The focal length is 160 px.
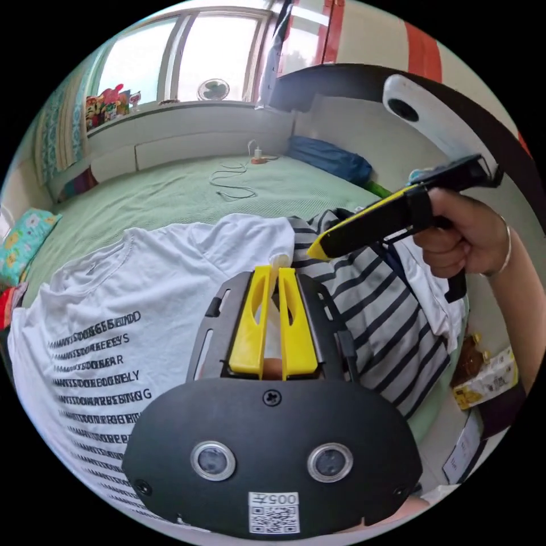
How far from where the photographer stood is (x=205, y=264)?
0.247 metres

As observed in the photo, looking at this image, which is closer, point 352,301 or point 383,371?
point 383,371

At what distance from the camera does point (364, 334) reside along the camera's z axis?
0.189 metres

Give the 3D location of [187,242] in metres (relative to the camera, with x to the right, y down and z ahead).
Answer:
(-0.172, -0.066, 0.283)

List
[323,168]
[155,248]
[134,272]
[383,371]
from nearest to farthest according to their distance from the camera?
[383,371] < [134,272] < [155,248] < [323,168]

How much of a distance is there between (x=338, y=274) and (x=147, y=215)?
55.1cm

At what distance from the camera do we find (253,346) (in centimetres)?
7.0

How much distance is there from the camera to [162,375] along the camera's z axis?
5.98 inches

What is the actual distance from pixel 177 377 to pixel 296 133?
1.901m

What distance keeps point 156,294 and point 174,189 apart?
57.0cm

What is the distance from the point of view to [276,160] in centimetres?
103.3

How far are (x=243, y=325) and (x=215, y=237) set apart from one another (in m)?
0.253

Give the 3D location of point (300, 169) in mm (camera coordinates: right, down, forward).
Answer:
(162, -689, 899)

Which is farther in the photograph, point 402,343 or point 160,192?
point 160,192

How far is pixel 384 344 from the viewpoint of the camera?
181 millimetres

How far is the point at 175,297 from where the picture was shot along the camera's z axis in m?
0.217

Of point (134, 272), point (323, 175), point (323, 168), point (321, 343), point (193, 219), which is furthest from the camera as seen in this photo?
point (323, 168)

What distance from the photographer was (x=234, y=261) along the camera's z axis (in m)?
0.239

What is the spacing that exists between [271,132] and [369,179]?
0.991 m

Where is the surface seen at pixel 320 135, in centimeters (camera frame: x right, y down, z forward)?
(39.7, -124.4, 105.4)

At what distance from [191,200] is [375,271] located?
1.898 feet

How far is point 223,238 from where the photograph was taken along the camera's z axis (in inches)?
10.86

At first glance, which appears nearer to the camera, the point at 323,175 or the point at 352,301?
the point at 352,301
